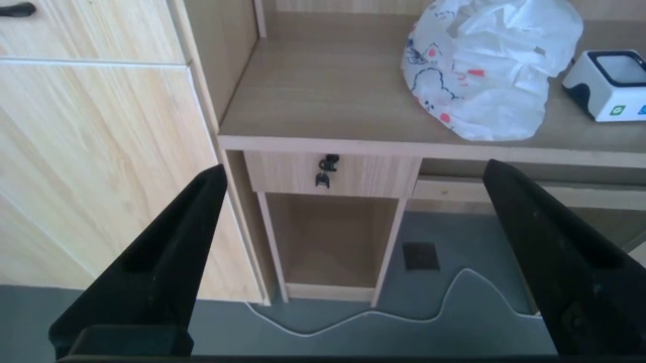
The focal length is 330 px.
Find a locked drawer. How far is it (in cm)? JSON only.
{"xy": [324, 174], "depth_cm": 52.9}
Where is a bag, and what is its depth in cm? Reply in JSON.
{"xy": [488, 46], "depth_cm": 40.1}
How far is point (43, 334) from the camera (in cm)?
88.3
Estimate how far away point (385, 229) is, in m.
0.751
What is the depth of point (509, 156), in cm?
48.3
